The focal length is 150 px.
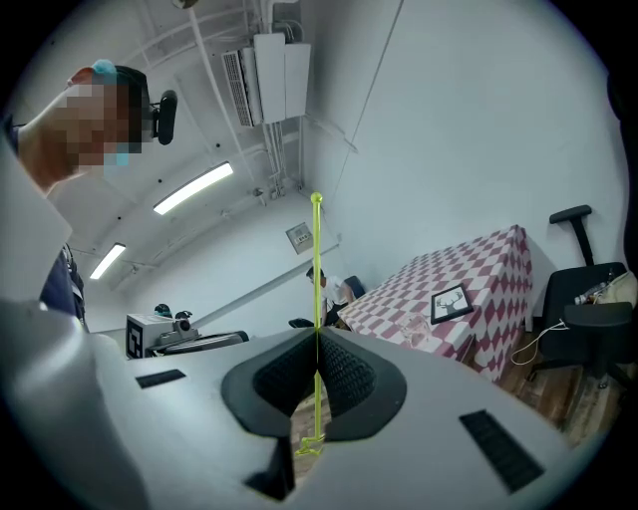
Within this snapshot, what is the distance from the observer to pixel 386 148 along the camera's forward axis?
1.08 meters

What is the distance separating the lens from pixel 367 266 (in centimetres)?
259.5

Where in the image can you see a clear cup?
(416,332)

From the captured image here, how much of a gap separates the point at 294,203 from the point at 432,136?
2881mm

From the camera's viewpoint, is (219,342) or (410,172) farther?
(410,172)

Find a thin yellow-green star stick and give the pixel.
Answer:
[317,290]

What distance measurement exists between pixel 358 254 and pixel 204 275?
3.18 metres

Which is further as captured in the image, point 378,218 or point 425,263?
point 378,218

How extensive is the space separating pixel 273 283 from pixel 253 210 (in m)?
1.65

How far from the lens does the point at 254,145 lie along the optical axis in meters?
1.91

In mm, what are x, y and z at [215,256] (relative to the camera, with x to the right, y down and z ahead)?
(-2192, 64, 2848)

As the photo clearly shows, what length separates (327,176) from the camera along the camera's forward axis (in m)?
2.25

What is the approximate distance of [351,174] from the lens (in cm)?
171.3

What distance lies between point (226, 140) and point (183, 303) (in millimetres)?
3322

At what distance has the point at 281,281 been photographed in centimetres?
299.1

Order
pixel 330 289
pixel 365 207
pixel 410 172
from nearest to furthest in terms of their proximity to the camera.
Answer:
pixel 410 172 < pixel 365 207 < pixel 330 289

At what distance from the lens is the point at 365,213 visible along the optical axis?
1.89 m

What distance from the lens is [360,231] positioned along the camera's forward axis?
7.355ft

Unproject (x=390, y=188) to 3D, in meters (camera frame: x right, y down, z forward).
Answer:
(0.688, -0.625, 1.306)
